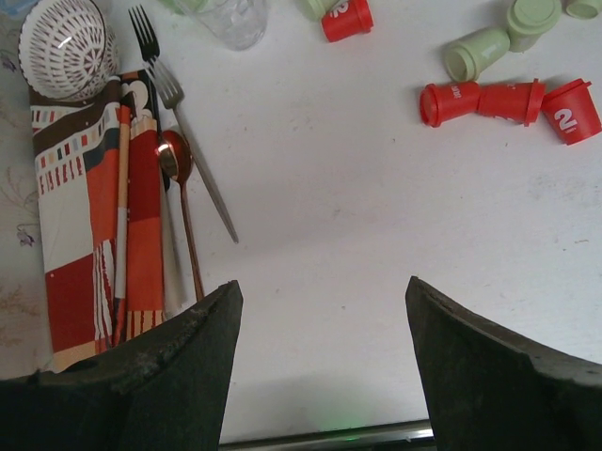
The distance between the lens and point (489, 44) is 29.4 centimeters.
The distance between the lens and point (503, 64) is 31.6 centimeters.
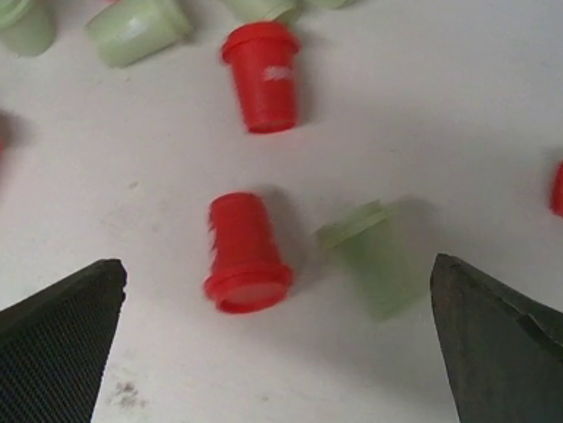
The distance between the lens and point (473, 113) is 26.4 centimeters.
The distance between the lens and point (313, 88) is 27.3 centimeters.
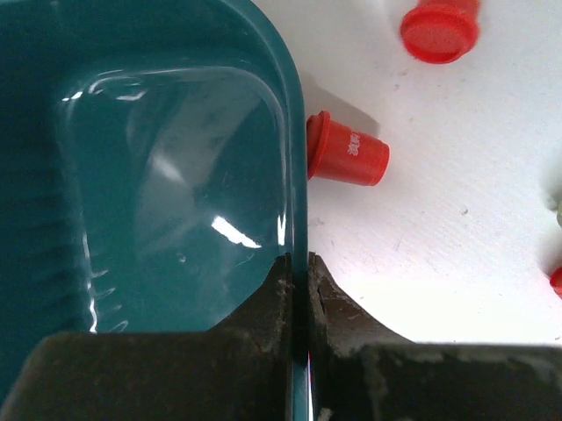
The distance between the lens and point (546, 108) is 18.1 centimeters.
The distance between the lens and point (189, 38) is 17.4 centimeters.
